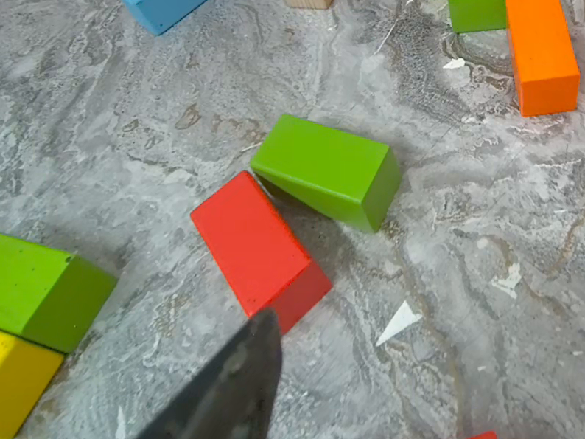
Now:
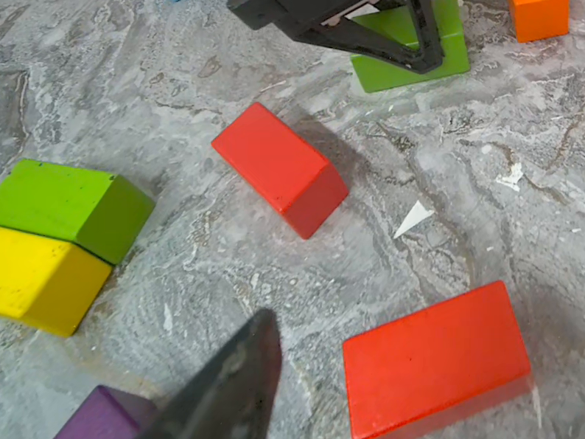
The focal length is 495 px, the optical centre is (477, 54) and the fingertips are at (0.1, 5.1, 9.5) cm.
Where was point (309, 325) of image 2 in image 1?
out of view
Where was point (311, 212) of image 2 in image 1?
[287, 306]
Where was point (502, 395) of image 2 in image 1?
out of view
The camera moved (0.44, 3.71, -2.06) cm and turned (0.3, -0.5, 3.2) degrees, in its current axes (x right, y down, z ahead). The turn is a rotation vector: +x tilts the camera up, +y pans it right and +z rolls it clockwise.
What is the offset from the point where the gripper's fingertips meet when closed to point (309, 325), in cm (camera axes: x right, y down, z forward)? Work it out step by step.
Same point in image 1: out of view, so can't triangulate
Estimated depth ≈ 20.4 cm
Right of the camera ≈ -6.9 cm
Down from the camera ≈ 10.4 cm
Offset = (right, down, depth) − fingertips = (-6.9, 10.4, 20.4) − (0.1, 5.1, 9.5) = (-7.0, 5.3, 10.9) cm
Between the fingers? no
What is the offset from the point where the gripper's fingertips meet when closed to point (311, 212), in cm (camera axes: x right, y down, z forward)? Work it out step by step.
Same point in image 1: (287, 306)
Lens distortion: small
Corrected for the turn = (287, 306) rotated by (-0.3, 0.5, -3.2) degrees = (306, 319)
Parallax in y = 319 − 212 = 107 px
Pixels from centre = 319 − 54 = 265 px
Depth = (focal length × move down − pixels from centre × move ahead) ÷ parallax = (495 × 3.71 − 265 × (-2.06)) ÷ 107 = (1836.45 − (-545.9)) ÷ 107 = 2382.35 ÷ 107 = 22.3 cm
Right of the camera ≈ -7.5 cm
Down from the camera ≈ 6.7 cm
Offset = (right, down, depth) − fingertips = (-7.5, 6.7, 22.3) − (0.1, 5.1, 9.5) = (-7.6, 1.6, 12.8) cm
Between the fingers? no
